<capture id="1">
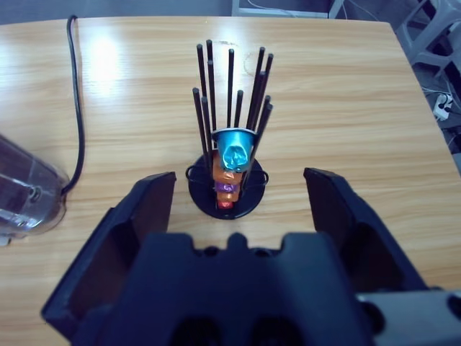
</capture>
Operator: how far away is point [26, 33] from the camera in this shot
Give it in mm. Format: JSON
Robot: {"result_mm": 371}
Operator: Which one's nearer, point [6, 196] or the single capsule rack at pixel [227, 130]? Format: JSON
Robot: {"result": "single capsule rack at pixel [227, 130]"}
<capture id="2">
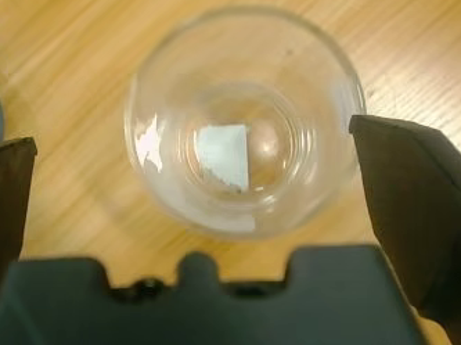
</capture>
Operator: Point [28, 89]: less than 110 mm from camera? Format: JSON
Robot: {"result": false}
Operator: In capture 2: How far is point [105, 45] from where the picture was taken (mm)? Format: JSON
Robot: {"result_mm": 209}
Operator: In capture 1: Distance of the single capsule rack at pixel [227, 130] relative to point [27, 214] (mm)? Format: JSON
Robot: {"result_mm": 247}
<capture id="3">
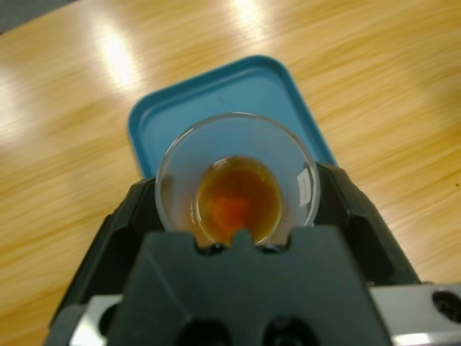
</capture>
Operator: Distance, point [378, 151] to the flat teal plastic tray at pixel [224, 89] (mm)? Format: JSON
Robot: {"result_mm": 167}
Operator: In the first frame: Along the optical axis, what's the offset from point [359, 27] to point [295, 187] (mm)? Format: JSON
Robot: {"result_mm": -131}
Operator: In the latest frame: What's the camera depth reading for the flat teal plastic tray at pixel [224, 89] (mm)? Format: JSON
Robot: {"result_mm": 225}
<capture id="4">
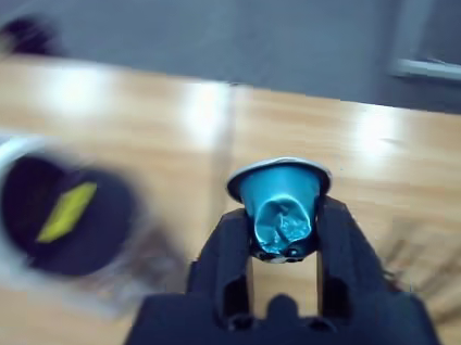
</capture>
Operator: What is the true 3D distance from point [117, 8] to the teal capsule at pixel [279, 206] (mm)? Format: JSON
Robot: {"result_mm": 2544}
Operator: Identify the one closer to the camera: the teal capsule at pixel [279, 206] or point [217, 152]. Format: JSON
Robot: {"result": "teal capsule at pixel [279, 206]"}
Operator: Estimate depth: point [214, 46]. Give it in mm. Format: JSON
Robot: {"result_mm": 1963}
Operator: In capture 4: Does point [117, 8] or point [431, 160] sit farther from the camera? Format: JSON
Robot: {"result": "point [117, 8]"}
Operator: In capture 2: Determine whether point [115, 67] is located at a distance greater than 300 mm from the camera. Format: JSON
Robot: {"result": false}
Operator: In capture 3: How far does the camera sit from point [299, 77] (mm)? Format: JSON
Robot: {"result_mm": 227}
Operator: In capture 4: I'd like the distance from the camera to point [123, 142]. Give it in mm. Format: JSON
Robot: {"result_mm": 539}
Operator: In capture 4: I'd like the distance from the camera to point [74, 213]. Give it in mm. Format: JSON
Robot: {"result_mm": 270}
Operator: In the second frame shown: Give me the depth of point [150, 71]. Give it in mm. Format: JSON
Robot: {"result_mm": 130}
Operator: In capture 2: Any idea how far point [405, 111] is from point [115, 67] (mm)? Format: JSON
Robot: {"result_mm": 146}
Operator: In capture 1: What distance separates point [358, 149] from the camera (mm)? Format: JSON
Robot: {"result_mm": 349}
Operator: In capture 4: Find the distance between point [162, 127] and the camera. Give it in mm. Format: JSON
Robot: {"result_mm": 548}
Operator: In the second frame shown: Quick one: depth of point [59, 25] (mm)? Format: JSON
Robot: {"result_mm": 209}
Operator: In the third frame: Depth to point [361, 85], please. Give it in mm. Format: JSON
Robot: {"result_mm": 223}
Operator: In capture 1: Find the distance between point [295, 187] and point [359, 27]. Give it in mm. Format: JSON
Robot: {"result_mm": 403}
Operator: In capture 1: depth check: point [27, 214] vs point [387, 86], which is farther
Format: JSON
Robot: {"result": "point [387, 86]"}
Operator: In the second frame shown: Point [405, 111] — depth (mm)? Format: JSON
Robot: {"result_mm": 207}
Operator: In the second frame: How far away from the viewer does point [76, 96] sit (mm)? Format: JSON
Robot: {"result_mm": 209}
